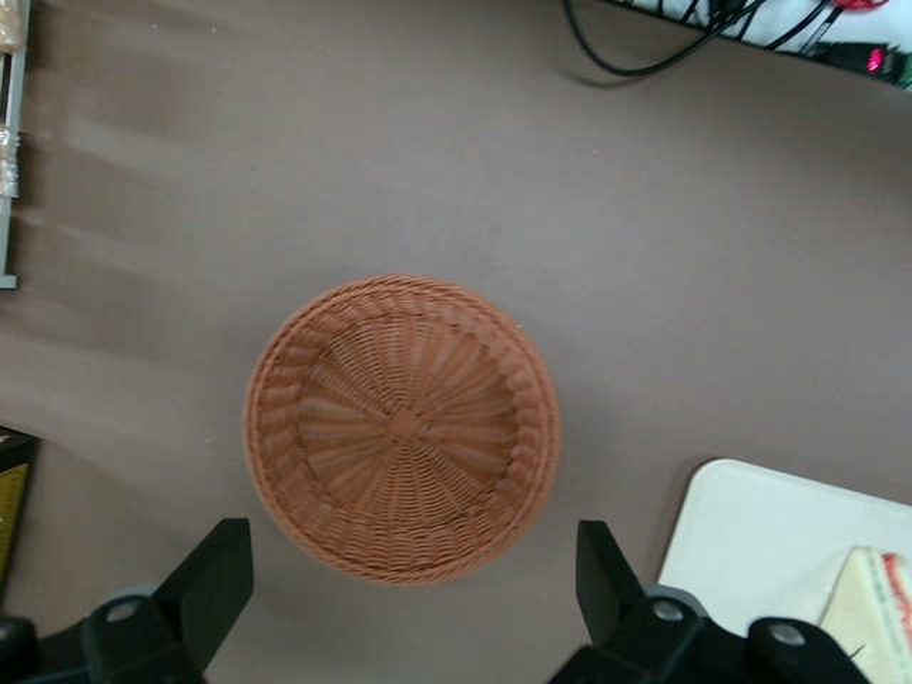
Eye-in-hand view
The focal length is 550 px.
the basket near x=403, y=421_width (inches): 11.4
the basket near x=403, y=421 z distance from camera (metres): 0.550
